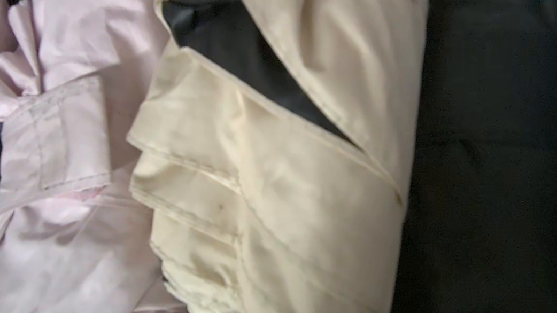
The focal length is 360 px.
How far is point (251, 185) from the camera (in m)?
0.07
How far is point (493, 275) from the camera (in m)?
0.09
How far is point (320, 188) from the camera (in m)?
0.07
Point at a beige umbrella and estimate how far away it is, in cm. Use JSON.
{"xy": [285, 138], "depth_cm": 7.2}
